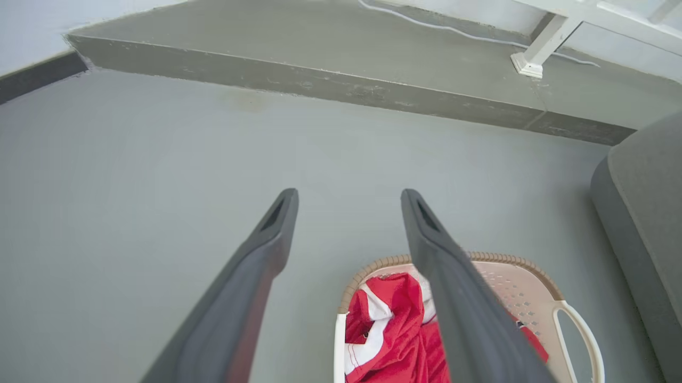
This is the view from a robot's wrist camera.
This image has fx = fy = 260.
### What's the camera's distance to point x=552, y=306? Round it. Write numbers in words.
thirty centimetres

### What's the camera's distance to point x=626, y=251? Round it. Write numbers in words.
forty-five centimetres

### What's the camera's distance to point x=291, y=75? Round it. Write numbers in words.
fifty-two centimetres

